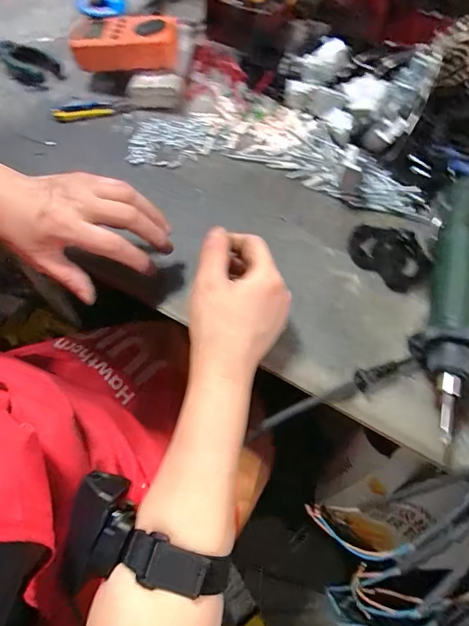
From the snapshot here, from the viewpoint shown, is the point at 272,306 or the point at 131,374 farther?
the point at 131,374

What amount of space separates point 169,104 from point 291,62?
168 mm

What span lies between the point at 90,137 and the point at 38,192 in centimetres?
17.8

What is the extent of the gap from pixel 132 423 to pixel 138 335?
0.465 ft

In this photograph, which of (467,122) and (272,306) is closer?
(272,306)

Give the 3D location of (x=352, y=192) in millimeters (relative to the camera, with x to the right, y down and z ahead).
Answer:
(132, -134, 407)

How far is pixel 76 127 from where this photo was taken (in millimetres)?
428

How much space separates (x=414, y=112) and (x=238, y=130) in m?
0.224

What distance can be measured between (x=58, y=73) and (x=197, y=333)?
1.427ft

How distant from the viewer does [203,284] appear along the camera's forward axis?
26.5 centimetres

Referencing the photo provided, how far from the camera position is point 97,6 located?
0.459m

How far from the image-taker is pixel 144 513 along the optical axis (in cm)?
23.2

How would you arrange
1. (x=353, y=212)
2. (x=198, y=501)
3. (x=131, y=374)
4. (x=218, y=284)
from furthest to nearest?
(x=131, y=374) > (x=353, y=212) > (x=218, y=284) > (x=198, y=501)

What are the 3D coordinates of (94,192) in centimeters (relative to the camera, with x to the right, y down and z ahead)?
(-11.1, -9.6, 29.0)

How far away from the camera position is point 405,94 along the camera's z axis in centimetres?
43.0

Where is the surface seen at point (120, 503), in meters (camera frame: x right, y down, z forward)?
(-0.079, 0.131, 0.251)

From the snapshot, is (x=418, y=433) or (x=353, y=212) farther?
(x=353, y=212)

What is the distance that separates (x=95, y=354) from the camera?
1.691ft

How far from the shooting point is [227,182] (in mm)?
419

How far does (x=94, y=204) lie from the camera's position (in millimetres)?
283

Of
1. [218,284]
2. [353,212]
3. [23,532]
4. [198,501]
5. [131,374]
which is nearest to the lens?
[23,532]

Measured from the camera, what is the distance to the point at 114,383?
502 millimetres

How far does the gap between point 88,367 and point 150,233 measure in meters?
0.273
